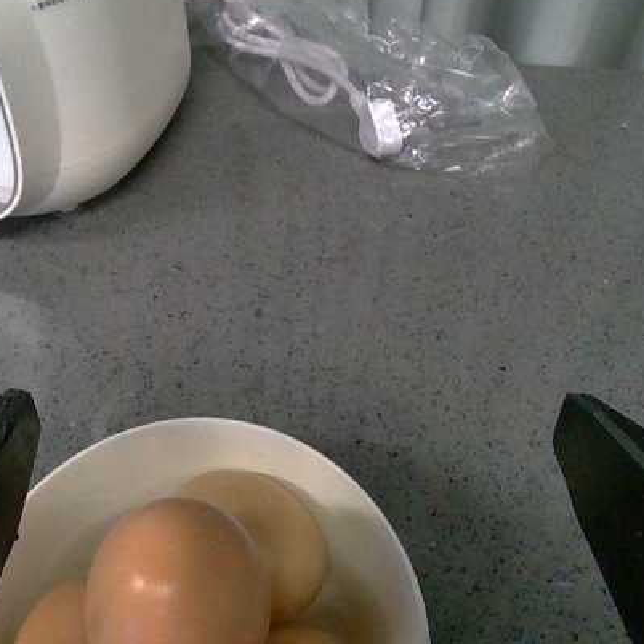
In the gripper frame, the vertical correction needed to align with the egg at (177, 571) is 2 inches down.
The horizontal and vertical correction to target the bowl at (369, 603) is 1 inch right and 4 inches down.
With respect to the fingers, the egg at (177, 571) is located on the left.
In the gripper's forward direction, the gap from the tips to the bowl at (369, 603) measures 1 inch.
